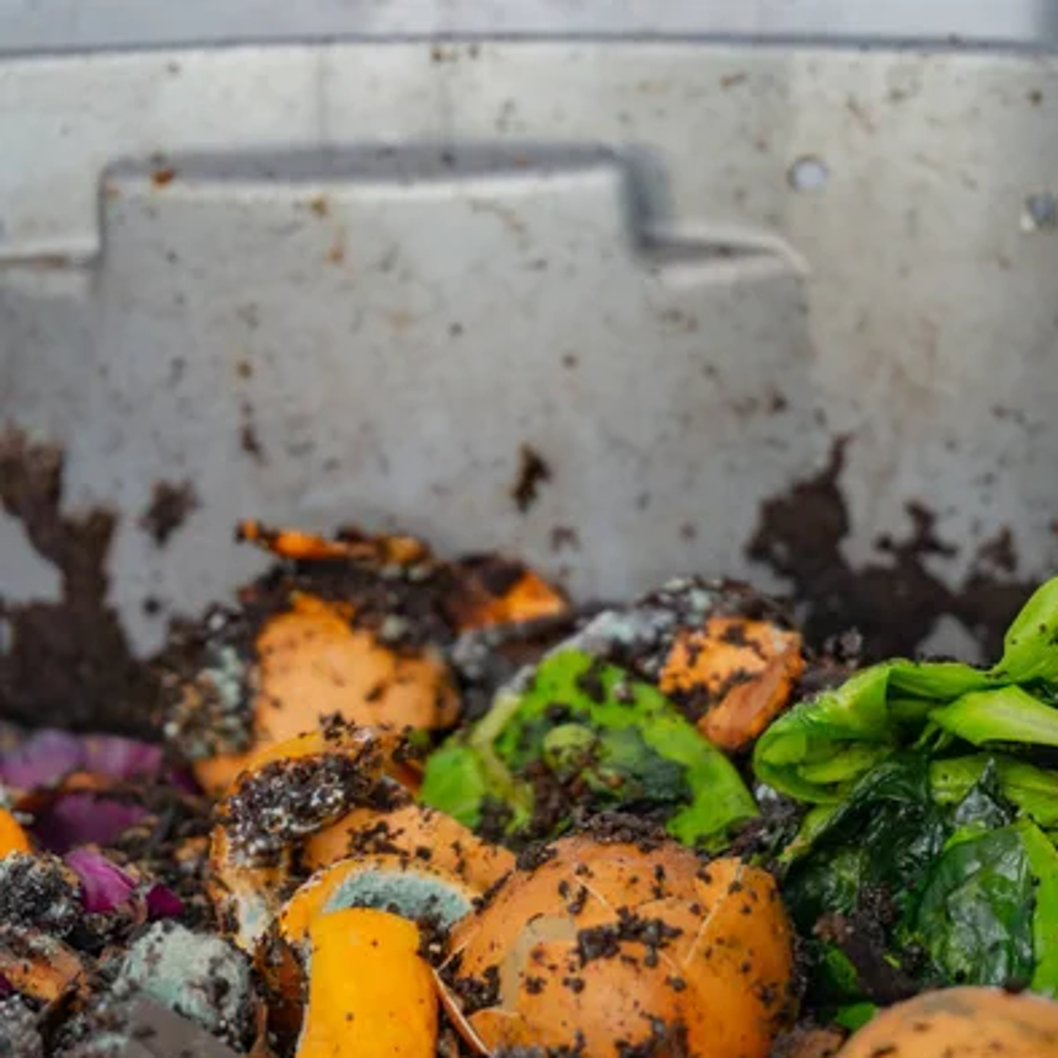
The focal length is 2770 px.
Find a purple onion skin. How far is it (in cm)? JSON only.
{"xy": [119, 887], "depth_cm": 53.6}
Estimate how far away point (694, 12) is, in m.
0.781
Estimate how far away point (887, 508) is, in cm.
67.4
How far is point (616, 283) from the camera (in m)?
0.664
